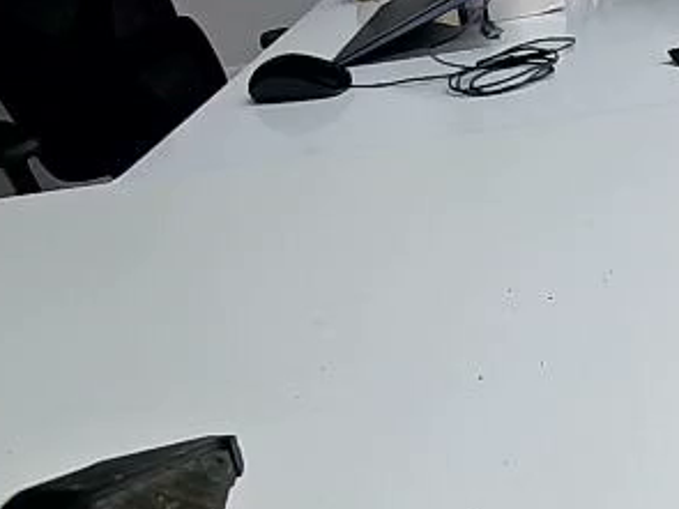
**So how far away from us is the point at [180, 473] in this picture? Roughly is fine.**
From the viewpoint of this photo, the point at [180, 473] is 8 cm away.

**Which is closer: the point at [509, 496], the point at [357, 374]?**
Between the point at [509, 496] and the point at [357, 374], the one more in the foreground is the point at [509, 496].

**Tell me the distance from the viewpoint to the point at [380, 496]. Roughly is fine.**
Relative to the camera, the point at [380, 496] sits at a depth of 24 cm.

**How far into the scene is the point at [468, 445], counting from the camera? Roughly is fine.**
From the viewpoint of this photo, the point at [468, 445] is 25 cm away.

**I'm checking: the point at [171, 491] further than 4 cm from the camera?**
yep

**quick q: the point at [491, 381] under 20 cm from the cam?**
nope

